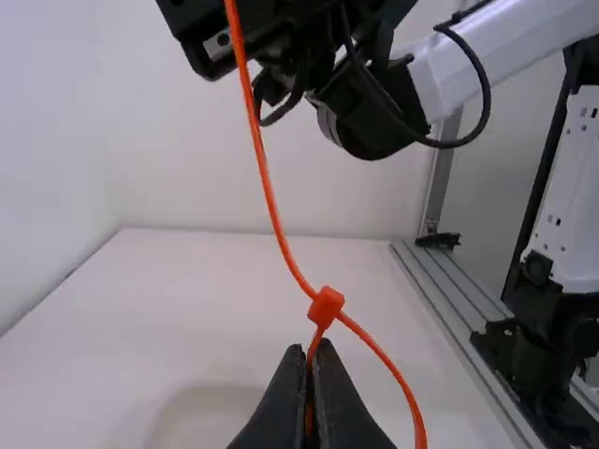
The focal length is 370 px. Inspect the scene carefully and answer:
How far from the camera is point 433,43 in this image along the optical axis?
26.3cm

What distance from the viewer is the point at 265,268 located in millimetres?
772

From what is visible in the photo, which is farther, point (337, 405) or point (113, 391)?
point (113, 391)

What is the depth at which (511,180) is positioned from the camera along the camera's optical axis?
890 mm

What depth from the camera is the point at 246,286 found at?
2.291ft

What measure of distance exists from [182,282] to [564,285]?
599mm

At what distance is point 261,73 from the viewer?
0.25 m

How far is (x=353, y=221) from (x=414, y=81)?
2.292 ft

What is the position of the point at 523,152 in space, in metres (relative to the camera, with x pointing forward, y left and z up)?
(0.870, -0.519, 0.180)

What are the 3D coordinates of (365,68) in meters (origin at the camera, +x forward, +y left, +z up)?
(0.245, -0.039, 0.107)

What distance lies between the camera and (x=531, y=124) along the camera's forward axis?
33.36 inches

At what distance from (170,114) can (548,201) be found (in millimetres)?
762

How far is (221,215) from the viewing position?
3.059 feet

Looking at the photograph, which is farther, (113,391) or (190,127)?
(190,127)

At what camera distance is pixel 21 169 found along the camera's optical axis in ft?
1.87

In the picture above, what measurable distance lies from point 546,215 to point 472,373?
257mm

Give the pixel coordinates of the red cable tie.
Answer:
(325, 305)

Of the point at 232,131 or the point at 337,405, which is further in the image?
the point at 232,131
